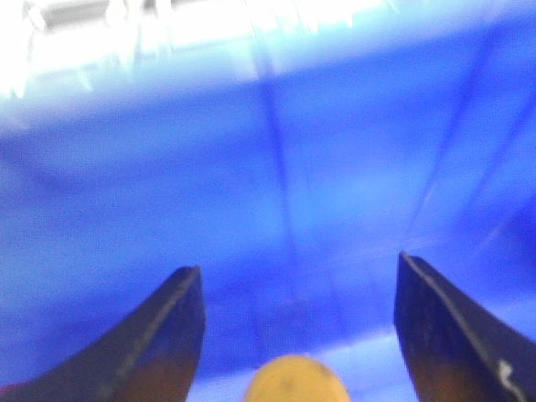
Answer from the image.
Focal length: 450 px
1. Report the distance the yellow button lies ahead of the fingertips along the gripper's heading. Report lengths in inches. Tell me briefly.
About 1.5 inches, forward only.
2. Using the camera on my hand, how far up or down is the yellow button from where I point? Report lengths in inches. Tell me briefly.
You need 2.6 inches down.
